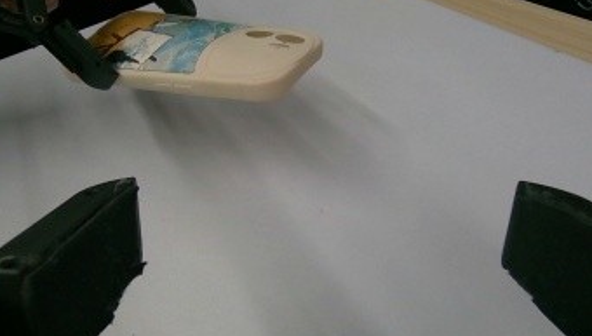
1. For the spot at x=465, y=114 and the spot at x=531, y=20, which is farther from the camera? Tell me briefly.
I'd go with the spot at x=531, y=20.
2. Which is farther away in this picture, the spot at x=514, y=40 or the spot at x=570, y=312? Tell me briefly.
The spot at x=514, y=40 is deeper.
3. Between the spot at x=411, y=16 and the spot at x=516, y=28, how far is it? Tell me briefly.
Approximately 9.2 cm.
